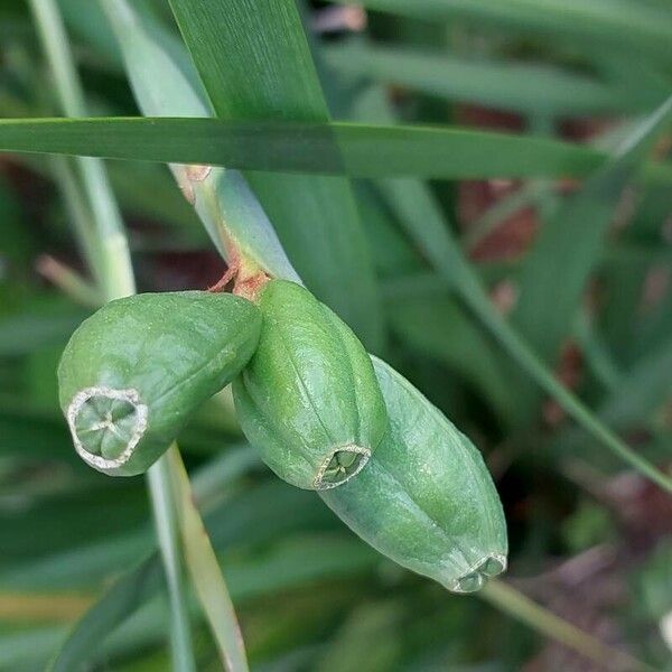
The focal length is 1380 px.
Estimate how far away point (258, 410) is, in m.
0.175
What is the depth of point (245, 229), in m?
0.199
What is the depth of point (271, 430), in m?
0.173
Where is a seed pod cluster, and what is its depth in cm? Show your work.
Pixel: (290, 416)
Edges: (82, 325), (502, 516)
Size in the image = √((502 − 82)² + (516 − 325)²) = 461 px
Actual size ≈ 5.7 cm
Distance = focal length × actual size / size in the image = 1380 × 5.7 / 461 = 17.1 cm
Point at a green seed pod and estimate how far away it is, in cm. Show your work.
Pixel: (426, 495)
Edges: (374, 358), (470, 591)
Size in the image = √((470 − 374)² + (591 − 358)²) = 252 px
Actual size ≈ 3.3 cm
Distance = focal length × actual size / size in the image = 1380 × 3.3 / 252 = 18.1 cm
